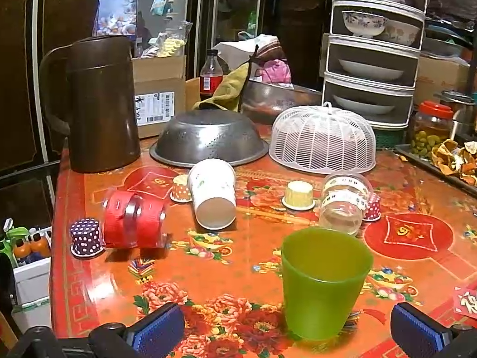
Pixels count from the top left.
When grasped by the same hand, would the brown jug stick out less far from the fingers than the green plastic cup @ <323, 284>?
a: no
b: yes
a
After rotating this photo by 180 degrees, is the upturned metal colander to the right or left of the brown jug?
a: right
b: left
b
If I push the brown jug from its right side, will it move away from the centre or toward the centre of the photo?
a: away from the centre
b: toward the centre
a
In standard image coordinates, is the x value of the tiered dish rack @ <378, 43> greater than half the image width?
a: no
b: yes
b
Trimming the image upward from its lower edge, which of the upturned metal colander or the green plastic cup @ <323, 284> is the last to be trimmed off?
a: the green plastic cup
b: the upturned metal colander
b
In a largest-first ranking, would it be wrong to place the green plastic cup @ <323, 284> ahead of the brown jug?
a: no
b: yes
b
